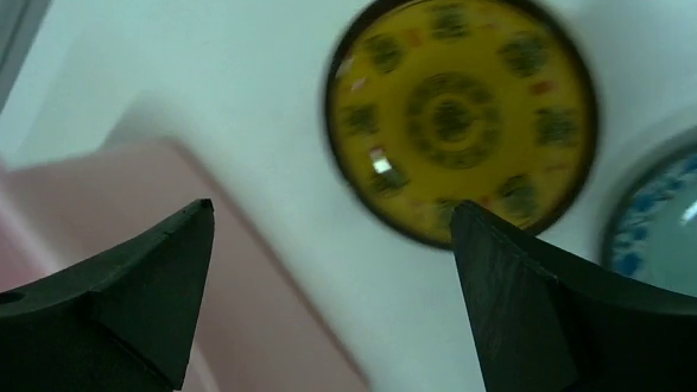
Q: Give the lateral move that would center the gripper on the blue-flowered plate at (658, 242).
A: 15.6 cm right, more or less.
Q: Which direction, left or right, aligns the end effector with the dark-yellow patterned plate at (460, 99)?
A: From what I can see, right.
Q: how far ahead of the gripper tips is the dark-yellow patterned plate at (460, 99) along its axis
A: About 9.8 cm, forward only.
Q: How much does the wrist need to advance for the fingertips to be even with the blue-flowered plate at (658, 242)?
A: Around 2.6 cm to go.
